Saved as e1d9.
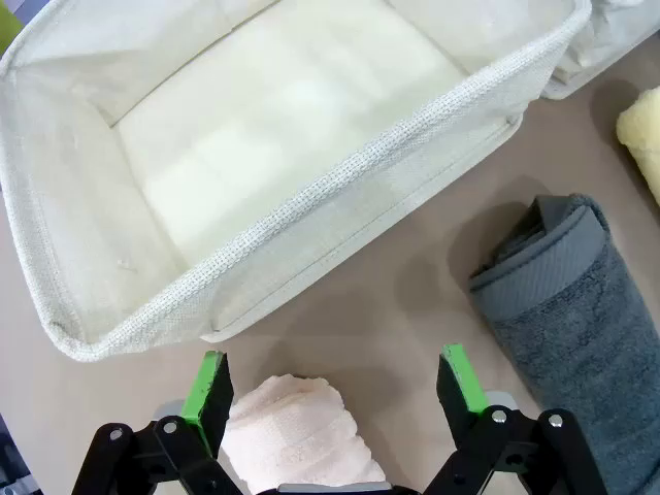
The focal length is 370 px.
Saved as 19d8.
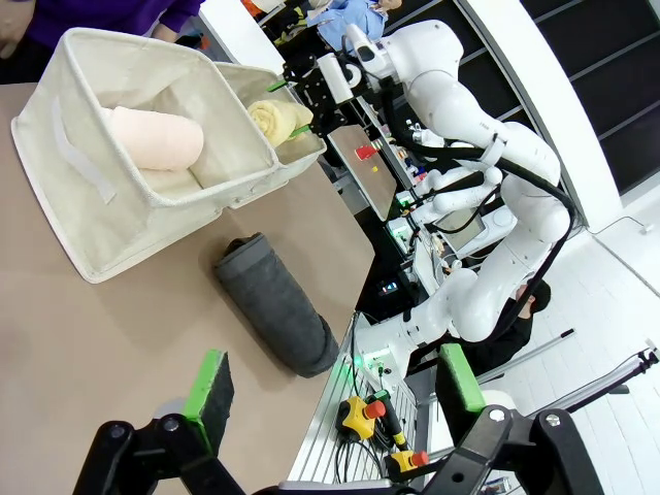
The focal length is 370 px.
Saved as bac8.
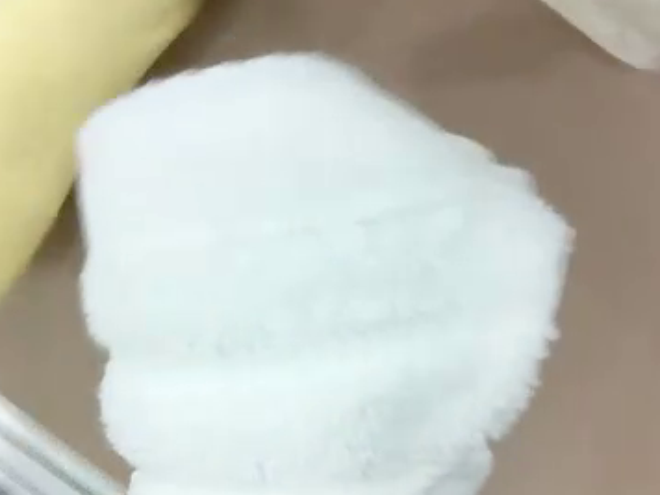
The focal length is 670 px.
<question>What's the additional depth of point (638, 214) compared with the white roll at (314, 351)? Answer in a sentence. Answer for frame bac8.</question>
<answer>That's about 212 millimetres.</answer>
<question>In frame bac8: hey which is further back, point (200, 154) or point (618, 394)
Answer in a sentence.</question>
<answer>Point (618, 394) is deeper.</answer>
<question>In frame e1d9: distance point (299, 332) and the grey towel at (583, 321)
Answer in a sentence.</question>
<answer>The distance is about 172 millimetres.</answer>
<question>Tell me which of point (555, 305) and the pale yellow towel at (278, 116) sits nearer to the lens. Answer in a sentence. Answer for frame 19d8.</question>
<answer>That would be the pale yellow towel at (278, 116).</answer>
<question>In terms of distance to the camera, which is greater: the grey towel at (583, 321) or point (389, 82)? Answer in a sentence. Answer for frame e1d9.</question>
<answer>I'd go with point (389, 82).</answer>
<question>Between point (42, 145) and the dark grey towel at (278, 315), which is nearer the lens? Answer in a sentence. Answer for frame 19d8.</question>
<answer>The closer one is point (42, 145).</answer>
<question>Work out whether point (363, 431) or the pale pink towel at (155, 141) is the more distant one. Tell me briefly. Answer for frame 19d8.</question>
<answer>Point (363, 431), I'd say.</answer>
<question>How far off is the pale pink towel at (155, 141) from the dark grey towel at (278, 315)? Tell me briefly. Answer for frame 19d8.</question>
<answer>Roughly 272 millimetres in a straight line.</answer>
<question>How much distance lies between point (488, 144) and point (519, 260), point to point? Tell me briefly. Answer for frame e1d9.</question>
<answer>Just about 100 millimetres.</answer>
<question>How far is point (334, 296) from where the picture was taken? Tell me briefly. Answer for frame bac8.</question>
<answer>Depth: 86 millimetres.</answer>
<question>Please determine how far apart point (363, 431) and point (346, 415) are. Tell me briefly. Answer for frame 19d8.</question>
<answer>Around 59 millimetres, point to point.</answer>
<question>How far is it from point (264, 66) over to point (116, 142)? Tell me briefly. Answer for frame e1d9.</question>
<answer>Close to 138 millimetres.</answer>
